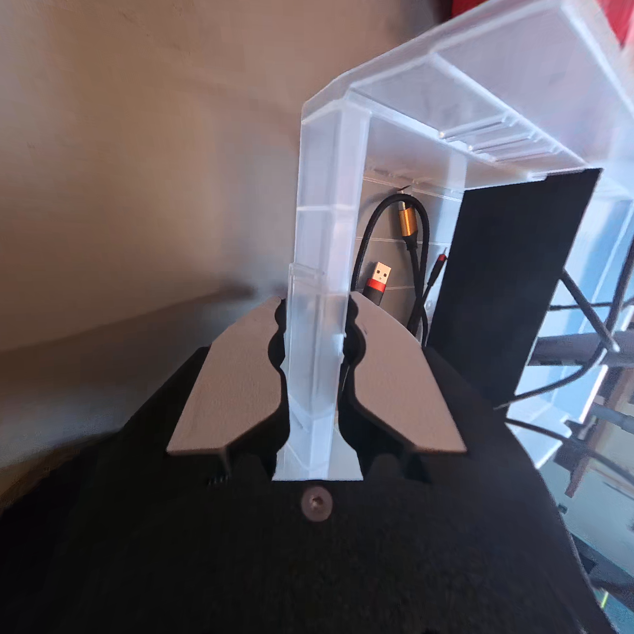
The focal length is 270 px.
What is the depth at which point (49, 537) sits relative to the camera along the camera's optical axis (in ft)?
0.35

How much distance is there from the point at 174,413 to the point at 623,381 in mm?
2009

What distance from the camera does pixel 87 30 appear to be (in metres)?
0.09

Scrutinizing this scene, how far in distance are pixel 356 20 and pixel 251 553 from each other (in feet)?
0.68

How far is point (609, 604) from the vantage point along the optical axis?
370.1 centimetres

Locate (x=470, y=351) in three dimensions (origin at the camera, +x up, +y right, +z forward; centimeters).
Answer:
(-2.7, 11.7, 20.3)

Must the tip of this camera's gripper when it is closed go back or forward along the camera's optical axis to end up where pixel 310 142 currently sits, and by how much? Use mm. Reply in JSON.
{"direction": "back", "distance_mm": 34}

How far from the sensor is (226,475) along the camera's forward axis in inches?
2.57

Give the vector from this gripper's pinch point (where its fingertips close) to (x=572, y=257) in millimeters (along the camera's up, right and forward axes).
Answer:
(49, 247, 112)

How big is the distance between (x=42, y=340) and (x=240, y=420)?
96mm

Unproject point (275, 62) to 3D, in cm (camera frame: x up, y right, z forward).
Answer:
(11.3, -1.8, 11.9)

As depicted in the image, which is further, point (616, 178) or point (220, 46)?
point (616, 178)

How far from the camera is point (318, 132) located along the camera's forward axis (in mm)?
104

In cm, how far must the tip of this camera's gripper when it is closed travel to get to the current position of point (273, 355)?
5.6

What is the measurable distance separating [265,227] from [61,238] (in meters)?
0.08

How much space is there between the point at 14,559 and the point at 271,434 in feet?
0.42

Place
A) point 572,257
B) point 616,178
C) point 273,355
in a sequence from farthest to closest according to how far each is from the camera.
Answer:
point 572,257, point 616,178, point 273,355

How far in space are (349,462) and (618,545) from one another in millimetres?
6632

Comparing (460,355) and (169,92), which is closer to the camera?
(169,92)

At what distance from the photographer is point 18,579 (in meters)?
0.11

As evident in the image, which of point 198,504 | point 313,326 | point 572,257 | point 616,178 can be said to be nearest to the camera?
point 198,504

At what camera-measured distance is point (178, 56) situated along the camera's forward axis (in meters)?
0.10

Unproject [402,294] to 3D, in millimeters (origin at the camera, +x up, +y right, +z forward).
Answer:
(18, 67, 210)

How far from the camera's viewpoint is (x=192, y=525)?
0.05 m

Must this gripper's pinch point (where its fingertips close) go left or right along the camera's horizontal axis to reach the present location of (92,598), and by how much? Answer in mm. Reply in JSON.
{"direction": "left", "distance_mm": 32}

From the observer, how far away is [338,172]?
0.315 ft

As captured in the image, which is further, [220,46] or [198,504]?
[220,46]
